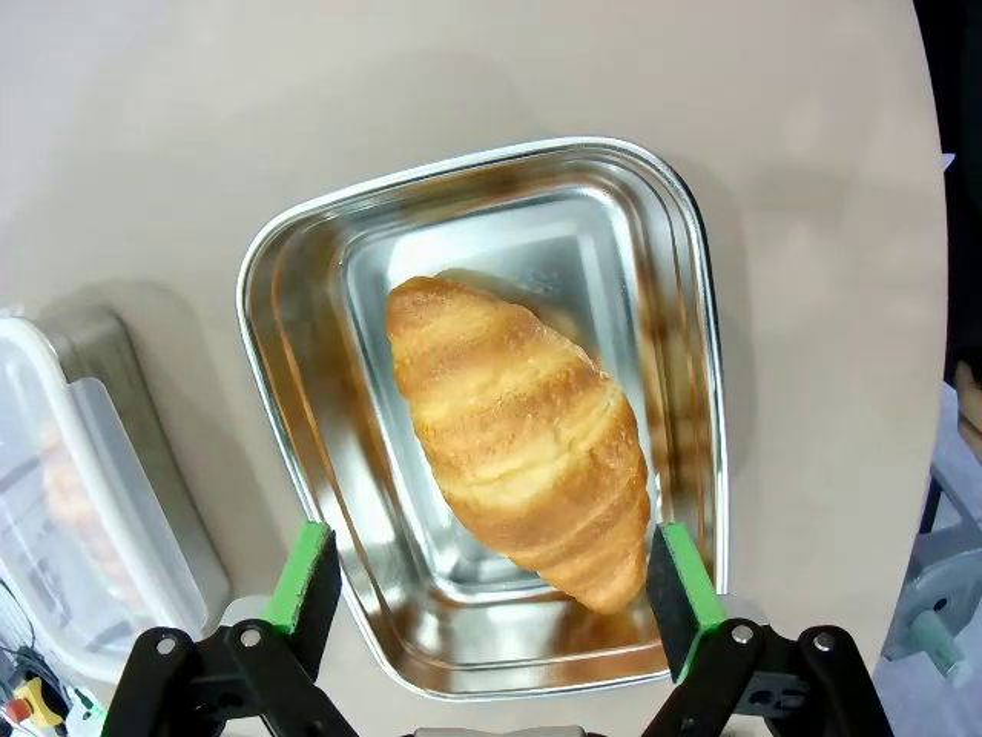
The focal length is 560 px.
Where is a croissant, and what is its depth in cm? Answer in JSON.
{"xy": [522, 438], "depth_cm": 15.9}
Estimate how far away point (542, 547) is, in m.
0.17
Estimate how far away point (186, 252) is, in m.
0.20
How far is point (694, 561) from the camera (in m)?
0.12
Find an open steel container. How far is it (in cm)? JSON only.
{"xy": [293, 307], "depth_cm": 16.4}
